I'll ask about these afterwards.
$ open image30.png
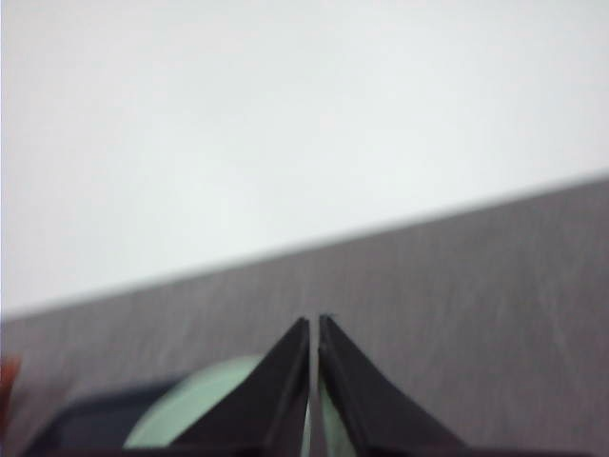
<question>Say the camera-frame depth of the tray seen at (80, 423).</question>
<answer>16.7 inches</answer>
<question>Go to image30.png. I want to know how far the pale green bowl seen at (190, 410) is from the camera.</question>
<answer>13.8 inches</answer>
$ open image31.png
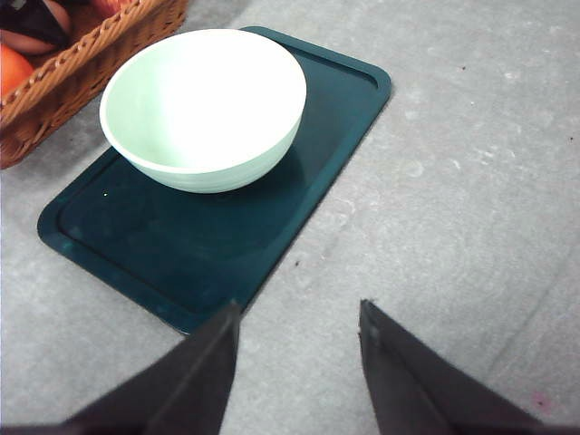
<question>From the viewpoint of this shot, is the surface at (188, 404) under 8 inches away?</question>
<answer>yes</answer>
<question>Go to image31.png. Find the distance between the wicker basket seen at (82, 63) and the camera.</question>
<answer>11.8 inches</answer>
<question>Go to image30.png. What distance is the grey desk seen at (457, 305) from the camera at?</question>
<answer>17.6 inches</answer>
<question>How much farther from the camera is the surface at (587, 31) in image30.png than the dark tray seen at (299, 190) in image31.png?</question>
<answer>12.6 inches</answer>
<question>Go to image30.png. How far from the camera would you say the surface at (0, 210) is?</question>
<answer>29.3 inches</answer>
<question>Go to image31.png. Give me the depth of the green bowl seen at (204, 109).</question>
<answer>12.5 inches</answer>
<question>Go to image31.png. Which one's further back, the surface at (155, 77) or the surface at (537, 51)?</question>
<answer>the surface at (537, 51)</answer>
